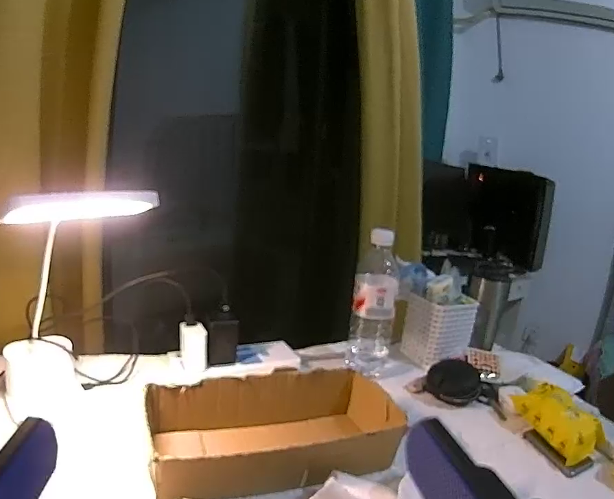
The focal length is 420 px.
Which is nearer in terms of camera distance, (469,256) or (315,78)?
(315,78)

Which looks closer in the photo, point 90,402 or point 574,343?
point 90,402

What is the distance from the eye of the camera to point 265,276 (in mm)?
1193

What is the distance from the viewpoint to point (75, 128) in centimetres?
58.6

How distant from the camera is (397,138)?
1.184 metres

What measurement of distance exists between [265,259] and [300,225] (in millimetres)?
157

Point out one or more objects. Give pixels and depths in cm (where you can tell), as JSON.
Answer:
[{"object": "open cardboard box", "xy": [272, 445]}, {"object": "lit desk lamp", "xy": [77, 207], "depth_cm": 32.0}]

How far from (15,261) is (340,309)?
96.7 cm

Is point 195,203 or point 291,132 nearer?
point 195,203

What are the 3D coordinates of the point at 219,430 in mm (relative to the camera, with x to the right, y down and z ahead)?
(-97, 208, 444)

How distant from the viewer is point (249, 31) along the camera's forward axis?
103.1 cm

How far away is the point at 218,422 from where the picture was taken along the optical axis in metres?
0.445

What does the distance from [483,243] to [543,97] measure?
0.919 meters

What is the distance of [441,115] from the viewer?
5.846 ft

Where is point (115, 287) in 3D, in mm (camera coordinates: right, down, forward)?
(-428, 81, 873)

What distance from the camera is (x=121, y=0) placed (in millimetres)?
538

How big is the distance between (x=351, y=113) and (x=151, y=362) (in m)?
0.943

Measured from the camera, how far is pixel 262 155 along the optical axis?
1.117 m
